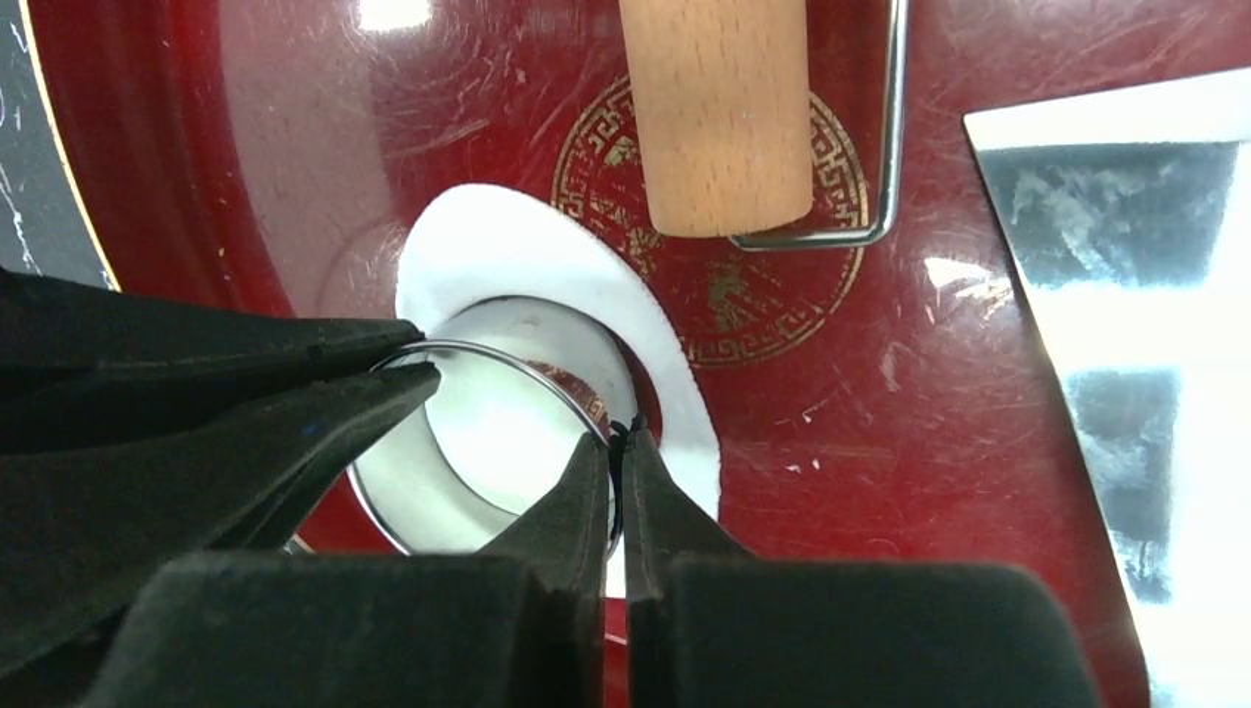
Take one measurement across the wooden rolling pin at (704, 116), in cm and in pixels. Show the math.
Real size: about 2.8 cm
Edge pixels: (637, 119), (807, 113)
Apparent size = sqrt((807 - 637)^2 + (119 - 113)^2) = 170 px
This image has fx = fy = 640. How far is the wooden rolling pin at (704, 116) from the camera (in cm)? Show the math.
Depth = focal length * real size / apparent size = 640 * 2.8 / 170 = 10.5 cm
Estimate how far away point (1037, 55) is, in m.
0.110
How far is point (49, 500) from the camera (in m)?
0.063
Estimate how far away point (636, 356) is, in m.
0.157
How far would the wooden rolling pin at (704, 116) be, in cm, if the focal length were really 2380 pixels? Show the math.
Depth = focal length * real size / apparent size = 2380 * 2.8 / 170 = 39.2 cm
